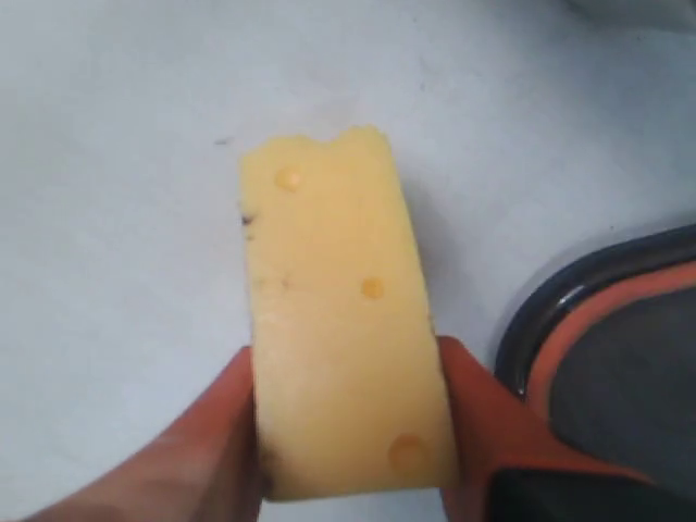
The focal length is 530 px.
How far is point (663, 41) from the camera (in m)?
0.139
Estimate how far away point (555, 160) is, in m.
0.147
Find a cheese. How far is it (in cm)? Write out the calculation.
Position in the image: (353, 419)
Edges: (327, 142), (361, 491)
Size in the image = sqrt((361 - 327)**2 + (491 - 142)**2) = 351 px
Real size ~ 6.3 cm
Depth = focal length * real size / size in the image = 530 * 6.3 / 351 = 9.5 cm
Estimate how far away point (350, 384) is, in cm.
8.9
